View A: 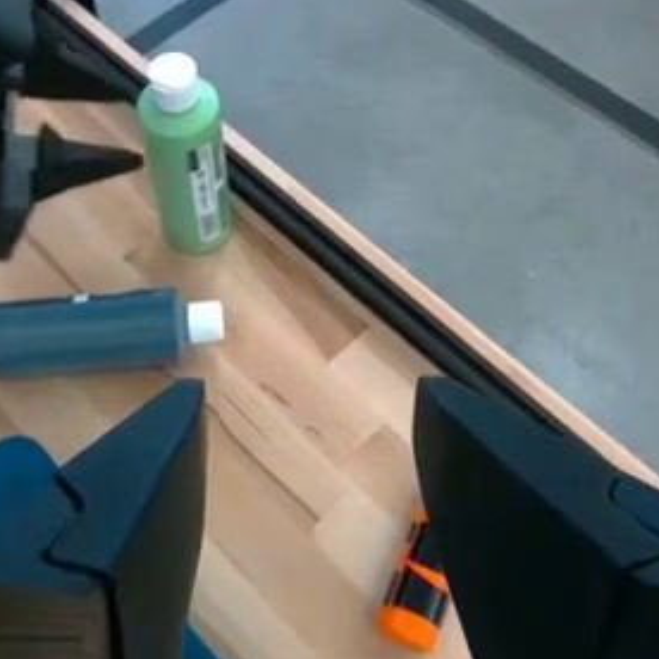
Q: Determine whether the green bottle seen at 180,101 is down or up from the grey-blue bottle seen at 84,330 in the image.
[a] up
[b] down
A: a
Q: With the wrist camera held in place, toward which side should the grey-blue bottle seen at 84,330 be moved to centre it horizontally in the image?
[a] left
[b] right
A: b
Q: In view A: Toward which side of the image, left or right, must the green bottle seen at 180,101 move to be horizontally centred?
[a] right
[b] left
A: a
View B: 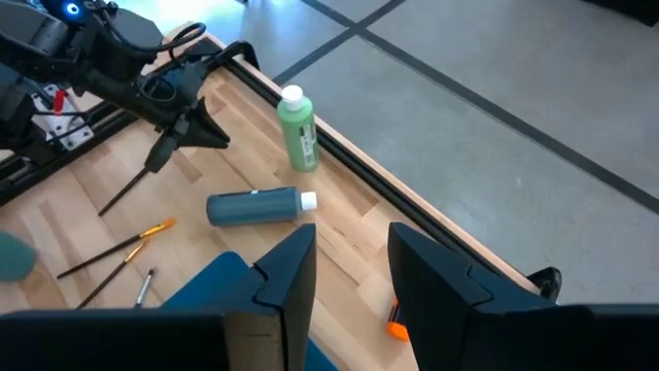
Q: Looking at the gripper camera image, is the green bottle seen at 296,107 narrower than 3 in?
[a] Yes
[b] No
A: a
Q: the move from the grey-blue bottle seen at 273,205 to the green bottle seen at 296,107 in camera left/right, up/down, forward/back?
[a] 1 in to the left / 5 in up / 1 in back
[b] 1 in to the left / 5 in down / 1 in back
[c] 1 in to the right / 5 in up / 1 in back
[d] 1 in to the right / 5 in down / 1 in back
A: c
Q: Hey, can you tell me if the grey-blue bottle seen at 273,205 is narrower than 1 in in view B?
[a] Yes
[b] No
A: b
